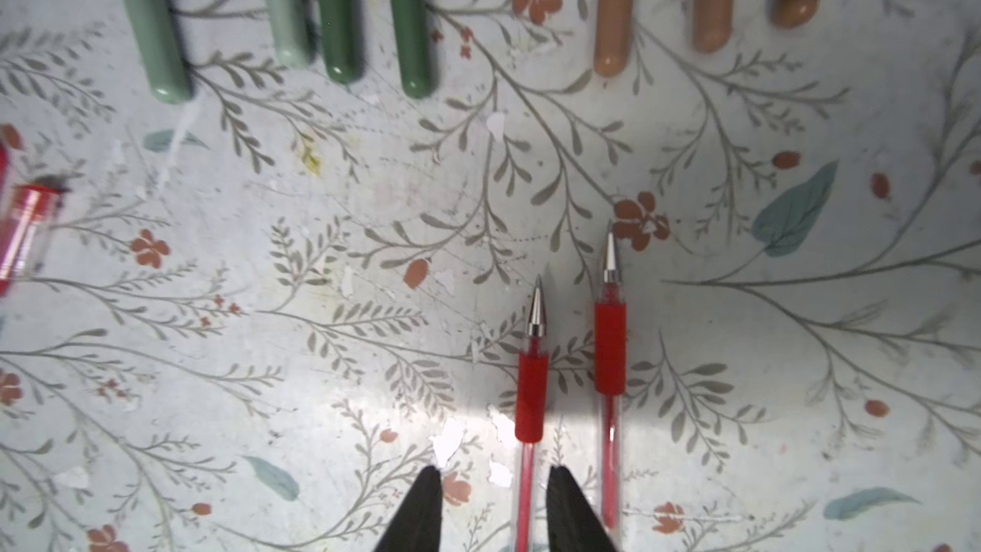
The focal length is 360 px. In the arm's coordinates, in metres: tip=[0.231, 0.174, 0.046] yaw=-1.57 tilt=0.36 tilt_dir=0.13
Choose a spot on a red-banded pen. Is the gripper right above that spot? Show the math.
Red-banded pen: at (529, 391)
Where the gripper would land: (507, 415)
Offset right in the picture ≈ 0.008 m
Offset up in the picture ≈ 0.012 m
Picture right, in the arm's axes = (cos(yaw), sin(yaw)) = (cos(-1.57), sin(-1.57)) = (0.001, -1.000)
Picture up, in the arm's axes = (-sin(yaw), cos(yaw)) = (1.000, 0.001)
Move = offset right × picture right + offset up × picture up = 0.008 × (0.001, -1.000) + 0.012 × (1.000, 0.001) = (0.012, -0.008) m
New position = tip + move = (0.231, 0.174) + (0.012, -0.008) = (0.243, 0.166) m
Distance to move = √(0.012² + (-0.008)²) = 0.014 m
Lined up (within 0.02 m)? 0.014 < 0.02, so yes
